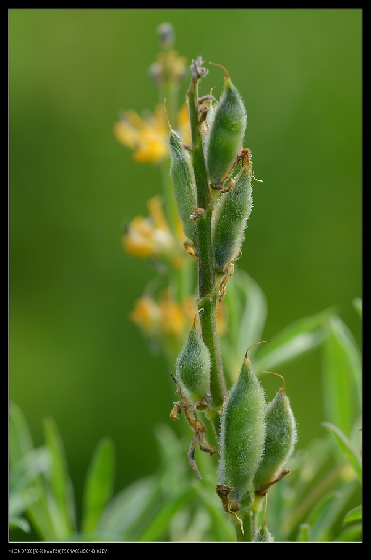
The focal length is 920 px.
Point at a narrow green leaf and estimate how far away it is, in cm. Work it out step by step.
Pixel: (341, 376)
Edges: (336, 316), (347, 434)
Span in pixels = sqrt((347 - 336)**2 + (434 - 316)**2) = 119 px
True span ~ 4.5 cm
Distance = focal length * true span / span in pixels = 920 * 4.5 / 119 = 34.8 cm
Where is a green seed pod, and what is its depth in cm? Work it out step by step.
Pixel: (242, 432)
Edges: (235, 499), (246, 353)
Span in pixels = sqrt((246 - 235)**2 + (499 - 353)**2) = 146 px
True span ~ 3.8 cm
Distance = focal length * true span / span in pixels = 920 * 3.8 / 146 = 23.9 cm
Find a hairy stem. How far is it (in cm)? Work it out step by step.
Pixel: (206, 250)
Edges: (193, 62), (215, 426)
Span in pixels = sqrt((215 - 193)**2 + (426 - 62)**2) = 365 px
True span ~ 9.4 cm
Distance = focal length * true span / span in pixels = 920 * 9.4 / 365 = 23.7 cm
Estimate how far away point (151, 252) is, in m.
0.368
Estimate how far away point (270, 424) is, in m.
0.245
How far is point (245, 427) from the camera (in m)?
0.234
